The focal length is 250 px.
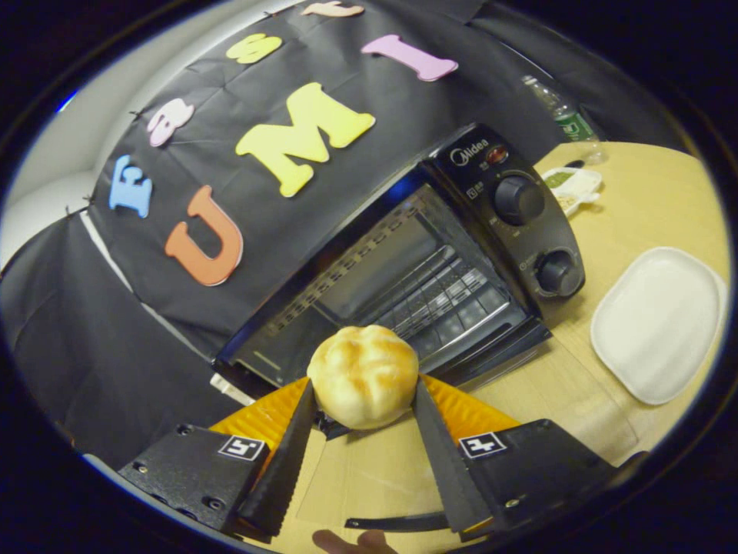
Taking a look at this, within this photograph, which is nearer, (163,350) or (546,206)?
(546,206)

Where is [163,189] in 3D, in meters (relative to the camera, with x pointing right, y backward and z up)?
(-0.732, -0.588, 0.364)

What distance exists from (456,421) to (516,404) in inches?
5.70

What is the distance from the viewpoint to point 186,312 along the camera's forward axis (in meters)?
0.69

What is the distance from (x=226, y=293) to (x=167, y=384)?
487 millimetres

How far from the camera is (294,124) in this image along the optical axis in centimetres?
55.9

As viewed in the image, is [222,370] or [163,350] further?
[163,350]

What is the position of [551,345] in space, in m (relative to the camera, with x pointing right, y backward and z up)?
(0.182, -0.184, -0.076)

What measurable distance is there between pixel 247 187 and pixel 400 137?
18.32 inches

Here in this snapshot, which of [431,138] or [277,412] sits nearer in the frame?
[277,412]

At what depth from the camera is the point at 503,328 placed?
20.4cm

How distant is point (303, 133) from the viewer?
56.9 centimetres

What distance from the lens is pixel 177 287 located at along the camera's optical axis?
68.3 cm

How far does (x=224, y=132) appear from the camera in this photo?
0.56 metres

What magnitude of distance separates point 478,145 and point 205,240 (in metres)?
0.80

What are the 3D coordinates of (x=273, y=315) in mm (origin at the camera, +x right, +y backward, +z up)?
(-77, -186, -35)

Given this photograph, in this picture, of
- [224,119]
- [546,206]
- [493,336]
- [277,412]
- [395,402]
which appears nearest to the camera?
[277,412]

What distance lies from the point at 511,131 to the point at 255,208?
813 millimetres

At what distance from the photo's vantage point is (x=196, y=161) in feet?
1.89

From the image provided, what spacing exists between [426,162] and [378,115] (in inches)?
22.76

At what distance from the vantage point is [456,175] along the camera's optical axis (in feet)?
0.45

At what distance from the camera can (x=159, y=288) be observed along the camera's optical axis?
63.9cm

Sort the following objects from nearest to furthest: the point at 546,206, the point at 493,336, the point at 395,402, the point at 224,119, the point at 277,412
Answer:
the point at 277,412
the point at 395,402
the point at 546,206
the point at 493,336
the point at 224,119
